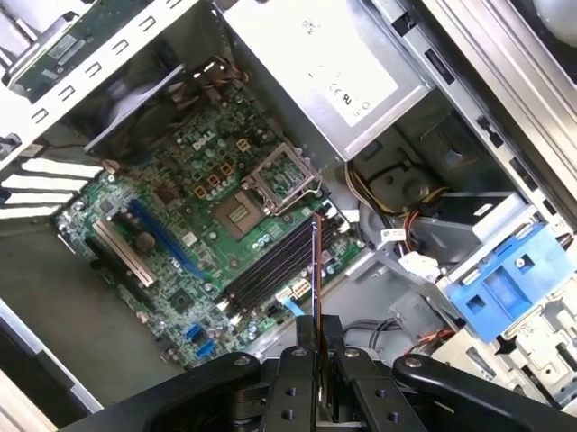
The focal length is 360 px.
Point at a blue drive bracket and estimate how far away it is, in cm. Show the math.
Position in the image: (529, 265)
Endpoints: (464, 318), (558, 242)
Size in the image = sqrt((558 - 464)^2 + (318 - 242)^2) = 121 px
True size ≈ 8.2 cm
Distance = focal length * true size / size in the image = 360 * 8.2 / 121 = 24.4 cm
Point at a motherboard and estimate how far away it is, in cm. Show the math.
Position in the image: (196, 231)
Endpoints: (128, 304), (303, 157)
Size in the image = sqrt((303 - 128)^2 + (304 - 157)^2) = 229 px
True size ≈ 24.7 cm
Distance = focal length * true size / size in the image = 360 * 24.7 / 229 = 38.8 cm
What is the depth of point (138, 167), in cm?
37.8
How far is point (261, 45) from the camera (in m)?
0.236
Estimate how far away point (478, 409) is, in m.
0.085
